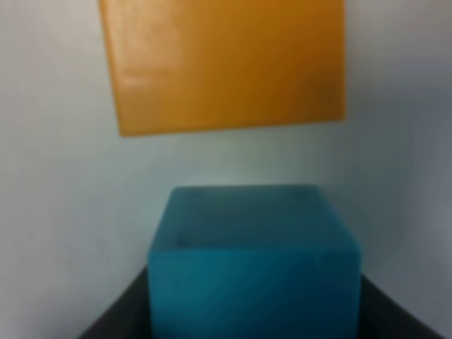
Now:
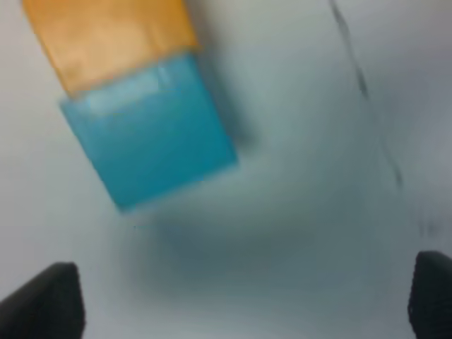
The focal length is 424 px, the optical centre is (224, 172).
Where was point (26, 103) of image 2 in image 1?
[37, 111]
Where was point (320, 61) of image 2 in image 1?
[443, 177]
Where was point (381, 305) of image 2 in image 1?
out of view
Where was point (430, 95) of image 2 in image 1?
out of view
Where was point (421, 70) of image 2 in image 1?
out of view
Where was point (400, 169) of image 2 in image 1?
out of view
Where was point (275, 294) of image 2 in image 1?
out of view
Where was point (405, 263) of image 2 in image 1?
out of view
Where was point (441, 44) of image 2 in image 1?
out of view
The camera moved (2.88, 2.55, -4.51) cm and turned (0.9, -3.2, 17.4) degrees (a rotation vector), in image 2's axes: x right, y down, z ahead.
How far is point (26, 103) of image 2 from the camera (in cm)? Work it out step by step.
Same point in image 1: (37, 111)
Lens distortion: small
With the camera's turn undone = (37, 111) rotated by (-0.9, 3.2, -17.4) degrees = (56, 173)
Disparity in y = 173 - 103 = 70 px
Pixels from centre = 173 - 172 = 1 px
Depth = (focal length * move down - pixels from centre * move ahead) / disparity = (424 * 2.55 - 1 * (-4.51)) / 70 = (1081.2 - (-4.51)) / 70 = 1085.71 / 70 = 15.5 cm
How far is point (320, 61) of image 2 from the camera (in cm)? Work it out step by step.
Same point in image 1: (443, 177)
Lens distortion: small
With the camera's turn undone = (443, 177) rotated by (-0.9, 3.2, -17.4) degrees = (465, 112)
Disparity in x = 465 - 320 = 145 px
Pixels from centre = 465 - 224 = 241 px
Depth = (focal length * move right - pixels from centre * move ahead) / disparity = (424 * 2.88 - 241 * (-4.51)) / 145 = (1221.12 - (-1086.91)) / 145 = 2308.03 / 145 = 15.9 cm
